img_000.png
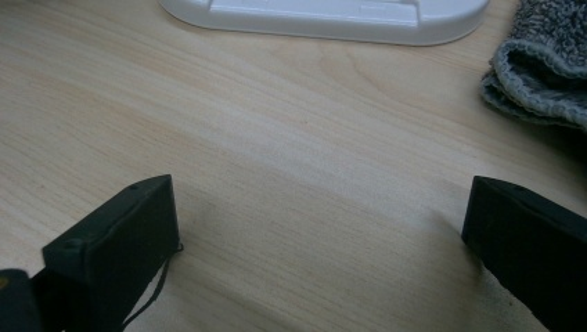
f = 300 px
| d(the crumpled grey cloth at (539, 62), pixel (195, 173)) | 12.5 centimetres |
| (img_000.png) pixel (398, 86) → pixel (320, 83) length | 3.3 centimetres |
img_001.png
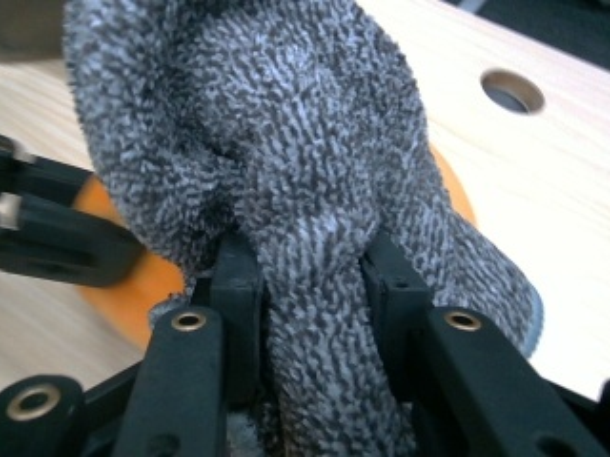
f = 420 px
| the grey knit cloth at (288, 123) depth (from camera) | 7.6 centimetres |
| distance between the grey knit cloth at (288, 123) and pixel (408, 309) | 4.0 centimetres |
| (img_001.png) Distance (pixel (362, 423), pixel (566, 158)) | 29.8 centimetres |
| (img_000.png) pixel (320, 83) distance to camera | 12.7 centimetres |
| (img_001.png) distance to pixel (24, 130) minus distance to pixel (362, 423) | 15.5 centimetres |
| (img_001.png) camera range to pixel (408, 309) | 7.6 centimetres |
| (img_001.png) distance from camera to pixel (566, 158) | 30.2 centimetres |
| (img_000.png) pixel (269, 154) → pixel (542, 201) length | 8.0 centimetres |
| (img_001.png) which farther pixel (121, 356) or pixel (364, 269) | Pixel (121, 356) |
